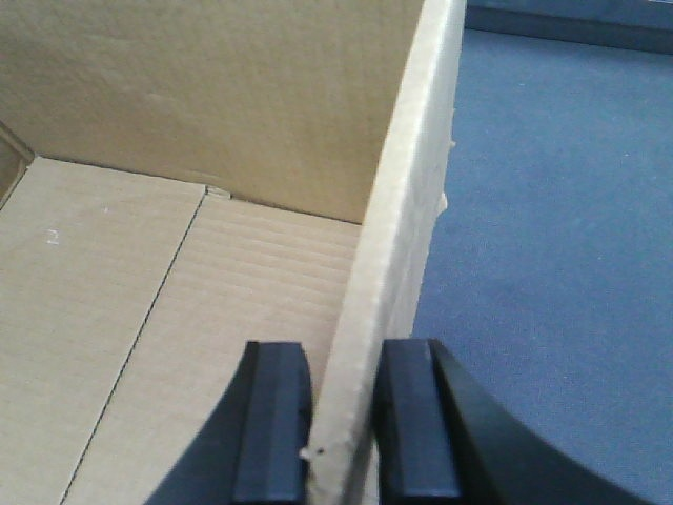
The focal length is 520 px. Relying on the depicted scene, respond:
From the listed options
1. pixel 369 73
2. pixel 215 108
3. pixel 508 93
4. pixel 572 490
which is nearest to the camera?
pixel 572 490

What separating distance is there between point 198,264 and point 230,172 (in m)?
0.063

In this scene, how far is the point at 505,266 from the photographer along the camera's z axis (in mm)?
565

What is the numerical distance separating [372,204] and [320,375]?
0.677 feet

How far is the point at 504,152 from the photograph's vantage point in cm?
67.1

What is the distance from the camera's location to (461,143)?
2.247 ft

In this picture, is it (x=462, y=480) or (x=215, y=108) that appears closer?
(x=462, y=480)

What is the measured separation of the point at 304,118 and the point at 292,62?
0.137 feet

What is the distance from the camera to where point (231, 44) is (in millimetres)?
218

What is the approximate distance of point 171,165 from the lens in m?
0.343

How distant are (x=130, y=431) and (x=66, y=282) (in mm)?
111

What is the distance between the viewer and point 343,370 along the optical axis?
0.086 metres

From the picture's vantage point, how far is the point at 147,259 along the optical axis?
0.337m

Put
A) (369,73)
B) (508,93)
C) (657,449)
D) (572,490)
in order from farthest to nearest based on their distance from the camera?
(508,93)
(657,449)
(369,73)
(572,490)

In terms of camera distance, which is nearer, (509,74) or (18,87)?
(18,87)

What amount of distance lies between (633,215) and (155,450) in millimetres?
554

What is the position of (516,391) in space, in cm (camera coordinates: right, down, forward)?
(16.6, 14.4, 48.2)

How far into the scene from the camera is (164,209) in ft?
1.157

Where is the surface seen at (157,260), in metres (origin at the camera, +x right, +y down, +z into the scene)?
(-0.115, 0.016, 0.336)

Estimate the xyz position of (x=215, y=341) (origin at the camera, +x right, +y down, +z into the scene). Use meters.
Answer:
(-0.071, 0.062, 0.304)

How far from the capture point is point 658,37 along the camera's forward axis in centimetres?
74.4

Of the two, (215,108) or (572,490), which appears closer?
(572,490)
